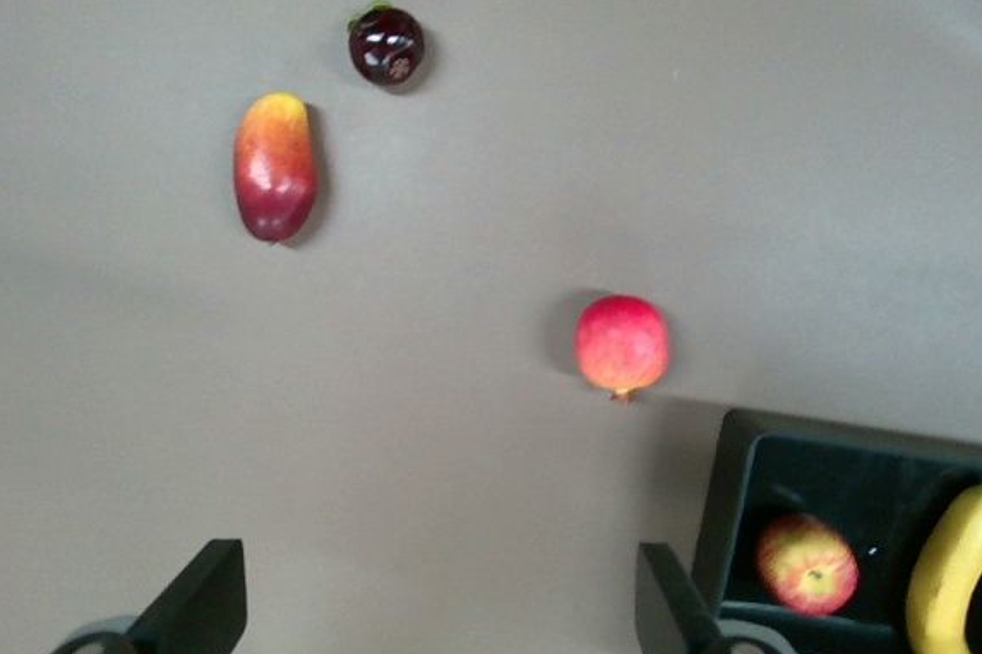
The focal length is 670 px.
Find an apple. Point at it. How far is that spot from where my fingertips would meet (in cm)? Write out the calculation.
Where the fingertips would meet: pixel (440, 576), depth ≈ 16.4 cm
Apple: pixel (806, 562), depth ≈ 52.2 cm
Forward = object depth - fingertip depth = 52.2 - 16.4 = 35.8 cm
Right of the fingertips ≈ 26.7 cm
Down from the fingertips ≈ 12.5 cm
Distance = √(forward² + right² + down²) = √(35.8² + 26.7² + 12.5²) = 46.4 cm
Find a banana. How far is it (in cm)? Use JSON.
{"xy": [958, 550], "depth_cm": 53.7}
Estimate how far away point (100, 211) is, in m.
0.601
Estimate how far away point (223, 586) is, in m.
0.139
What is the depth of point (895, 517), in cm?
57.8
